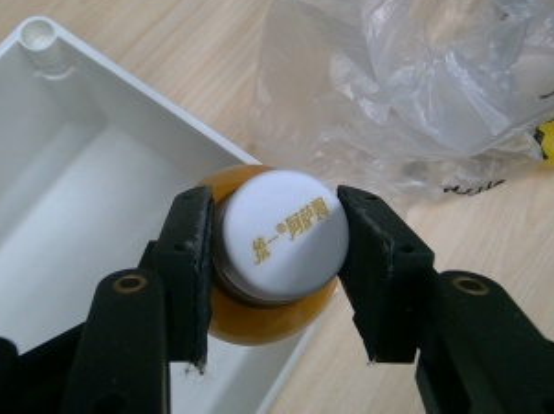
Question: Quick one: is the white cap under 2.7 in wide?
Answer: Yes

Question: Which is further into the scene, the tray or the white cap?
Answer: tray

